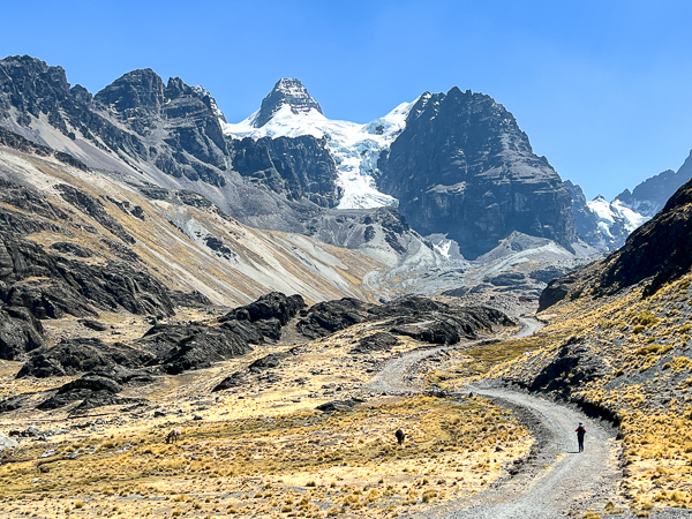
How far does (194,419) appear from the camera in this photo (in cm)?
6272

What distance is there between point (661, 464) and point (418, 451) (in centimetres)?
1659

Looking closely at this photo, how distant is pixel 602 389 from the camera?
5009cm

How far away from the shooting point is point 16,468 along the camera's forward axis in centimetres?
4375

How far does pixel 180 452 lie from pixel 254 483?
13.5m

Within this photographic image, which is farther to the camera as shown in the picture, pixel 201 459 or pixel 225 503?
pixel 201 459

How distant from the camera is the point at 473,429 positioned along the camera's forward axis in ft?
157

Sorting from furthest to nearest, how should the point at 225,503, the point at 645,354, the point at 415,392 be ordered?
the point at 415,392 > the point at 645,354 > the point at 225,503

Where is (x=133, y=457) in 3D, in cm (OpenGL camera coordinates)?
(-1676, -1557, -4581)

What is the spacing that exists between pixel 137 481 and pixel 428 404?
34329 millimetres

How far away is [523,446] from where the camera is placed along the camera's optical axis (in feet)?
131

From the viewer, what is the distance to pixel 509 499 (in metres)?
28.1

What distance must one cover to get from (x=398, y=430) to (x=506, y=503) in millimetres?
19161

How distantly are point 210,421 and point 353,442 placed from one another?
2060cm

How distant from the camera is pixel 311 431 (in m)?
52.2

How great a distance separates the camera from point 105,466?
4284cm

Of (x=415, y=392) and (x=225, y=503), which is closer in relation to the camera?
(x=225, y=503)

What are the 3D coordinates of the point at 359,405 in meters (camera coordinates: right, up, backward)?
(1.49, -16.42, -65.50)

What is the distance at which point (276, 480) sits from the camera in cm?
3578

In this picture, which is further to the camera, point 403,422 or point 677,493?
point 403,422

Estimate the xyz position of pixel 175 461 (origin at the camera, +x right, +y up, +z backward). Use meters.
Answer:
(-12.49, -14.86, -42.72)

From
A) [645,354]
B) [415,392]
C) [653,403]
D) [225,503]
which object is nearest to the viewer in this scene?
[225,503]

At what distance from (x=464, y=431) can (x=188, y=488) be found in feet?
74.2
